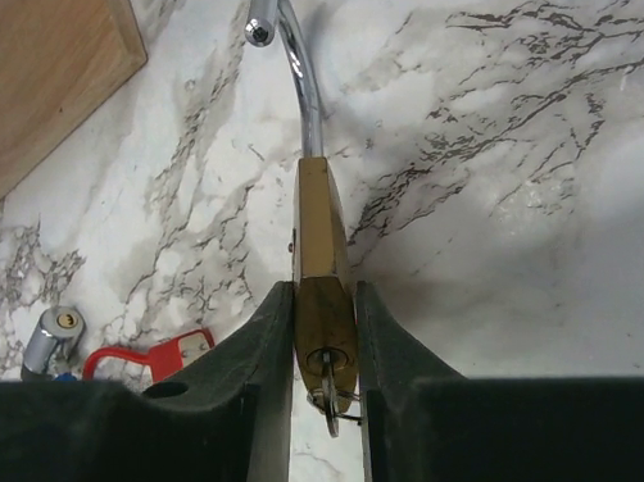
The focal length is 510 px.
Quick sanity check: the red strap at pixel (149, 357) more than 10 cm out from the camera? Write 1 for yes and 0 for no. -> 1
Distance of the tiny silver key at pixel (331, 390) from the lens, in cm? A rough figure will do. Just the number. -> 14
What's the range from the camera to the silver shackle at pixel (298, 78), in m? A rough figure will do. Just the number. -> 0.19
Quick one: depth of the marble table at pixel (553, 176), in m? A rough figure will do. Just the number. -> 0.15
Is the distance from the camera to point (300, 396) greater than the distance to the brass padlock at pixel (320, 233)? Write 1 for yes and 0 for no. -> 1
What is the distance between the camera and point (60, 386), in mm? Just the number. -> 37
